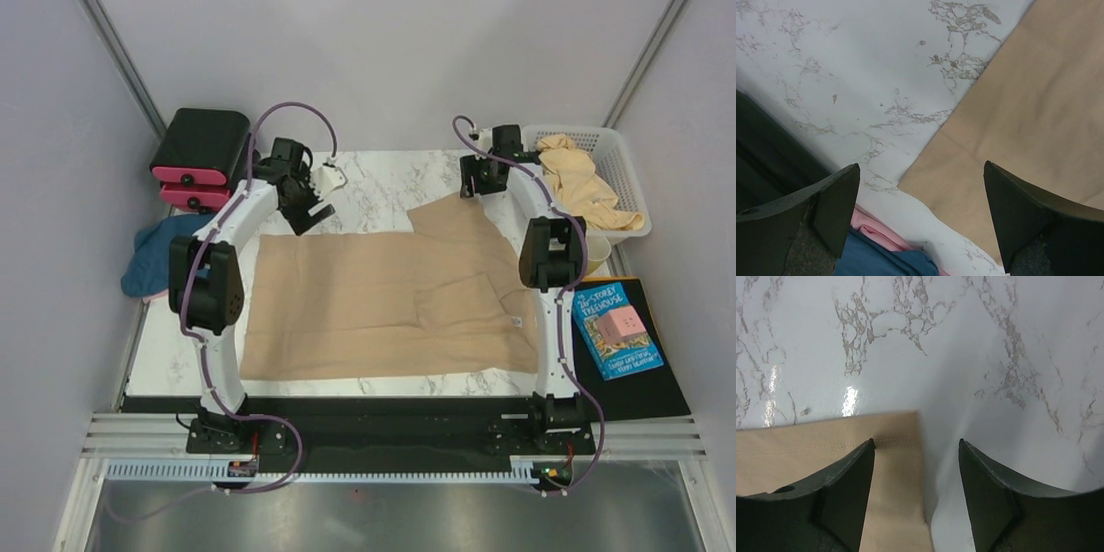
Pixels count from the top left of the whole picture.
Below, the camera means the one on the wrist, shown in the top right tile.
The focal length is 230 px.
> Pick the farther one: pixel column 776, row 45 or the dark blue shirt near column 897, row 261.
the dark blue shirt near column 897, row 261
> Pick the farther one: pixel column 791, row 216 or the pink shirt near column 874, row 232.
the pink shirt near column 874, row 232
> Pick the farther one: pixel column 1022, row 24 or pixel column 1033, row 234.
pixel column 1022, row 24
> Pick the farther one: pixel column 969, row 242 or pixel column 1029, row 46.
pixel column 969, row 242
> What distance separates pixel column 774, row 97 from the camera? Give it in meters.
0.296 m
